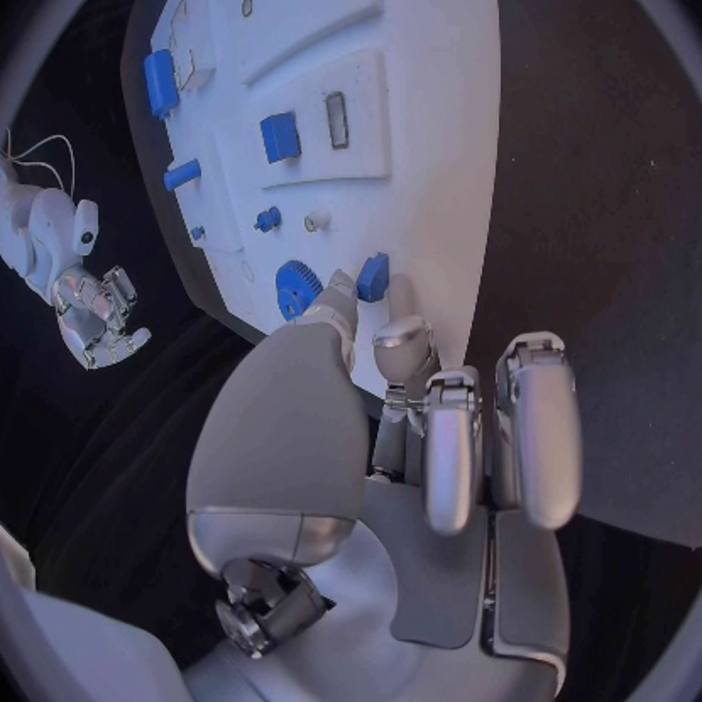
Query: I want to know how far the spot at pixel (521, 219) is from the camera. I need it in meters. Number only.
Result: 0.08
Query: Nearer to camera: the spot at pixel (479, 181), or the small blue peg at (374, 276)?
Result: spot at pixel (479, 181)
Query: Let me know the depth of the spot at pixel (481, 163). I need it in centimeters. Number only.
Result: 8
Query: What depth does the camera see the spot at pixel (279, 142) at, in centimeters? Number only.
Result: 11
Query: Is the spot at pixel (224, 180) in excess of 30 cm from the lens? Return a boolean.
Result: False
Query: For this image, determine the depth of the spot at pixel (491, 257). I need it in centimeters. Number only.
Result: 10
